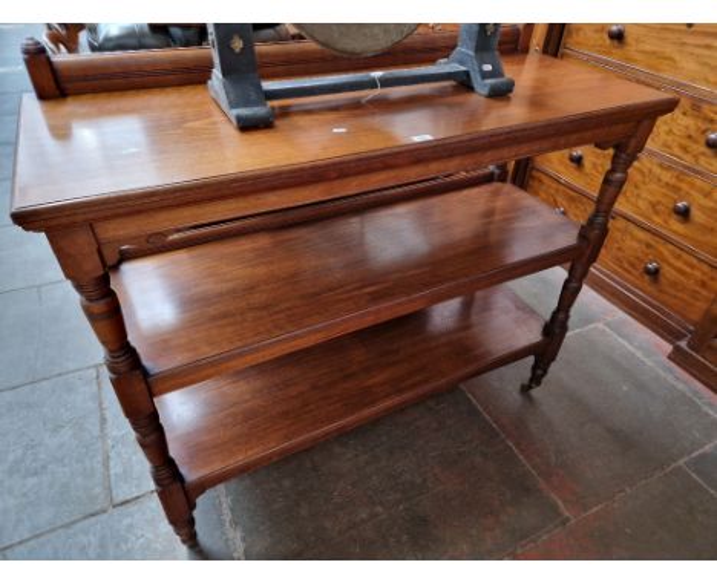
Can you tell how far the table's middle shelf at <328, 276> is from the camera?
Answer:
1.258 meters.
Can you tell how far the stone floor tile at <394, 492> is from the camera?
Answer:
1.448 meters.
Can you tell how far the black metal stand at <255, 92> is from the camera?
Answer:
1.014 meters.
